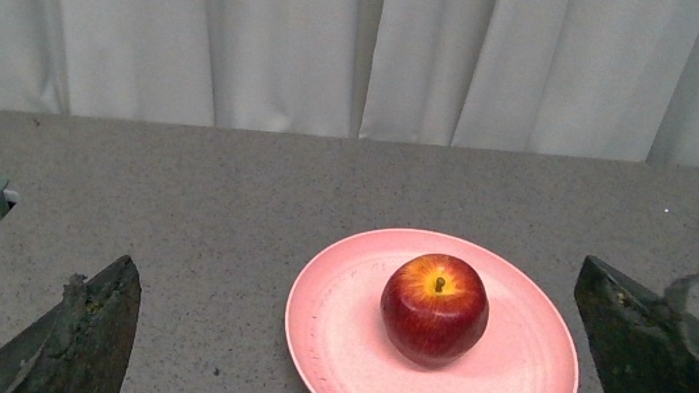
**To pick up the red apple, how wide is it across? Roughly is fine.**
About 8 cm

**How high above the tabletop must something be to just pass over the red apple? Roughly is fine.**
About 8 cm

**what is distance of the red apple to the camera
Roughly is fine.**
About 37 cm

